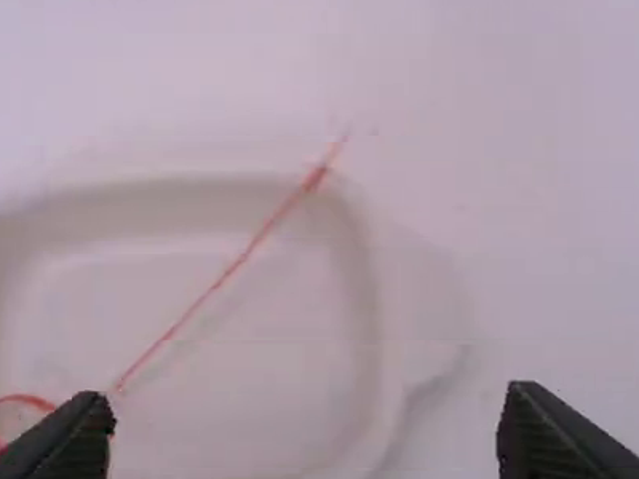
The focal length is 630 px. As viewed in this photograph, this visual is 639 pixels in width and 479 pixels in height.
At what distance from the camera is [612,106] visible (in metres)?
0.333

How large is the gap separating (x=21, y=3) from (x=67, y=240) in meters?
0.197

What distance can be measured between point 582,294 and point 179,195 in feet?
0.613

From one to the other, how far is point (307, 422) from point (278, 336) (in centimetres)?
3.9

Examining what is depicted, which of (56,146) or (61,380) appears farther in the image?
(56,146)

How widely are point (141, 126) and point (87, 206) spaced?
73 mm

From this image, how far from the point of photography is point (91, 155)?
0.331 meters

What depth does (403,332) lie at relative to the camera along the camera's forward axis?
24.2cm

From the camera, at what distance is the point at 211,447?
256 mm

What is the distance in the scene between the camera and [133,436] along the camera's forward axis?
260 millimetres

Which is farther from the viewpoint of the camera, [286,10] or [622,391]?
[286,10]

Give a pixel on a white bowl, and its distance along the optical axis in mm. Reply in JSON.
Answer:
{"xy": [392, 331], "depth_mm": 241}

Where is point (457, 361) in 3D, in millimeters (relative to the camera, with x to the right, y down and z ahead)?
(59, 52, 273)

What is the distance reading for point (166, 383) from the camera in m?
0.270

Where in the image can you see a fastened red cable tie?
(317, 179)

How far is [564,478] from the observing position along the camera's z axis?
76mm

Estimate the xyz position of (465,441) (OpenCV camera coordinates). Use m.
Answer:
(0.058, 0.080, 0.257)

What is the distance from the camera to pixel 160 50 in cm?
36.6

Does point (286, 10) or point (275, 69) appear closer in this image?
point (275, 69)
